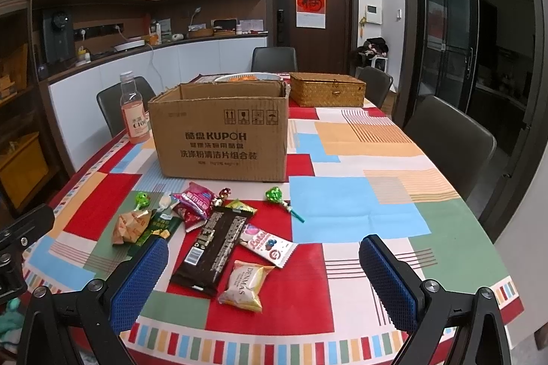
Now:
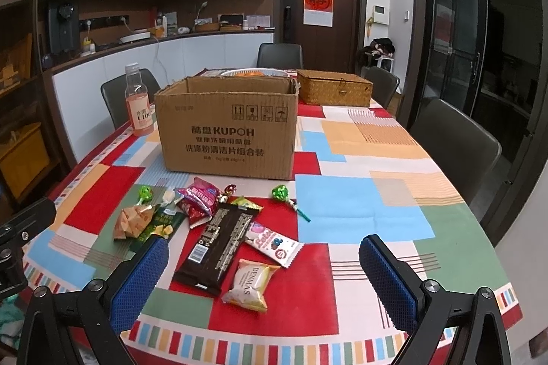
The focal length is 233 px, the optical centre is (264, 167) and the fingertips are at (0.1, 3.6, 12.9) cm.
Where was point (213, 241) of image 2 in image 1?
[208, 243]
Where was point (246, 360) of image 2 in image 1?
[242, 359]
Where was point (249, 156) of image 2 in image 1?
[242, 160]
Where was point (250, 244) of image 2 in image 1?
[245, 246]
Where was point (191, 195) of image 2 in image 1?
[186, 200]
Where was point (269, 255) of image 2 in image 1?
[263, 255]
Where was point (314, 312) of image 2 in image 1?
[310, 311]
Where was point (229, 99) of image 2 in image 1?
[220, 104]
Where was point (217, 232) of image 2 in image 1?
[212, 234]
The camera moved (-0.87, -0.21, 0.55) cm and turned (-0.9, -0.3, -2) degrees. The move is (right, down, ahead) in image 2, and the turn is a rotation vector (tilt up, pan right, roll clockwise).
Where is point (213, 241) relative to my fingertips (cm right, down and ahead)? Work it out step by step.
Same point in image 1: (208, 243)
Lens distortion: small
Without the rotation = (208, 243) rotated by (0.9, 0.3, 2) degrees = (207, 237)
Disparity in x = 207 − 213 = -6 px, too small to triangulate
Depth by eye ≈ 26.5 cm
Right of the camera ≈ -6.1 cm
Down from the camera ≈ 8.9 cm
Offset = (right, down, depth) − fingertips = (-6.1, 8.9, 26.5) − (0.1, 3.6, 12.9) = (-6.2, 5.3, 13.6) cm
Would closing now pinch that exact spot? no
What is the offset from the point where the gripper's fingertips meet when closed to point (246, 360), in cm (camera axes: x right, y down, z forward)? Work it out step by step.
Same point in image 1: (242, 359)
Lens distortion: too large to triangulate
Depth by eye ≈ 16.1 cm
Right of the camera ≈ -1.7 cm
Down from the camera ≈ 18.2 cm
Offset = (right, down, depth) − fingertips = (-1.7, 18.2, 16.1) − (0.1, 3.6, 12.9) = (-1.8, 14.6, 3.2) cm
Would closing now pinch that exact spot? no
